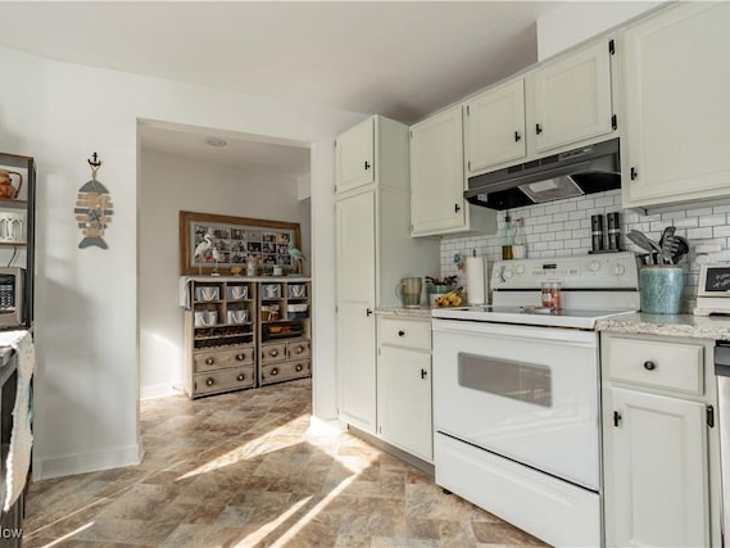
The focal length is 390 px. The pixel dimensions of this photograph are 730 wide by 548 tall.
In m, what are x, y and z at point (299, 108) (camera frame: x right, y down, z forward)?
(-0.50, -1.27, 2.99)

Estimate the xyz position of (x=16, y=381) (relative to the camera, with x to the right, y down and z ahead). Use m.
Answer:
(-1.25, 0.38, 1.38)

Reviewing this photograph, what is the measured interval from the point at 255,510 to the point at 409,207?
6.72ft

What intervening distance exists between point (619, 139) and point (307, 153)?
9.90ft

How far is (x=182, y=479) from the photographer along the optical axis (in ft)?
7.26

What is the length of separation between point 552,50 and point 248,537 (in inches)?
108

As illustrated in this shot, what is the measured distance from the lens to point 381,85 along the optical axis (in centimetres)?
274

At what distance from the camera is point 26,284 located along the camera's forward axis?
1.97m

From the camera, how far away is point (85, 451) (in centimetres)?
232

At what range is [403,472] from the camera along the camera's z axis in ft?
7.47

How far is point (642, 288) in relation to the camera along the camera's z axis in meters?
1.75

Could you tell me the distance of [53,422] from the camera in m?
2.26

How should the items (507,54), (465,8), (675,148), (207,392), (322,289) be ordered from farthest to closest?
1. (207,392)
2. (322,289)
3. (507,54)
4. (465,8)
5. (675,148)

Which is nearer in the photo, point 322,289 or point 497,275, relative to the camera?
point 497,275

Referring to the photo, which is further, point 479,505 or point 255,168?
point 255,168

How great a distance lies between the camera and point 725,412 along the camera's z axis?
1192 mm

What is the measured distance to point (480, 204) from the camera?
98.0 inches

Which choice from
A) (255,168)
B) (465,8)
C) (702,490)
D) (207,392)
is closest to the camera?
(702,490)

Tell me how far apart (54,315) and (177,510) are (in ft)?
4.38

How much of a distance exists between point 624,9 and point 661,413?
5.73 ft

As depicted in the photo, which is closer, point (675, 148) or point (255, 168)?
point (675, 148)

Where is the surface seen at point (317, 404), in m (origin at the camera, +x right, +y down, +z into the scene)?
(-0.36, 1.00, 2.97)

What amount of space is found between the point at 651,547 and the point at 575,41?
85.0 inches
